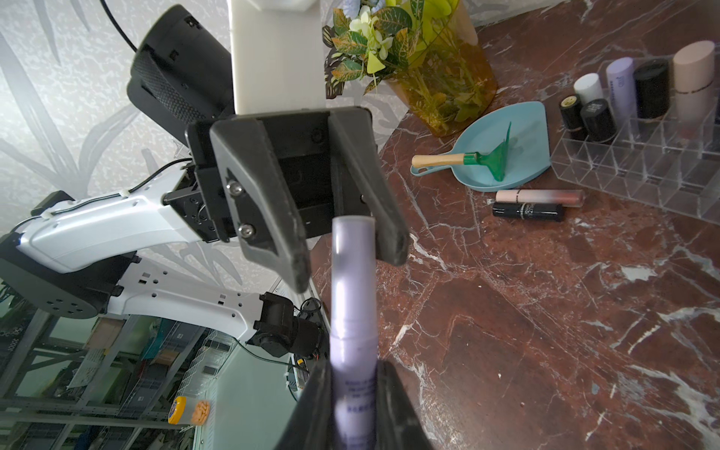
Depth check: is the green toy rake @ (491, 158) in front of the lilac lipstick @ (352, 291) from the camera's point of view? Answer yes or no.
no
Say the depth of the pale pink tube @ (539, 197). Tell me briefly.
Somewhere near 0.315m.
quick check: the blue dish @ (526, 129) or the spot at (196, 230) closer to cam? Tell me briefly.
The closer one is the spot at (196, 230).
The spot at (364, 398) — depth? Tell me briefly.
Depth: 0.082m.
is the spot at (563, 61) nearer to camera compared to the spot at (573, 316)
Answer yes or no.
no
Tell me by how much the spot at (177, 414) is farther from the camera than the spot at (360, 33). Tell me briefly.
About 0.294m.
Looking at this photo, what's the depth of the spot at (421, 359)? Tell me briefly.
About 0.351m from the camera.
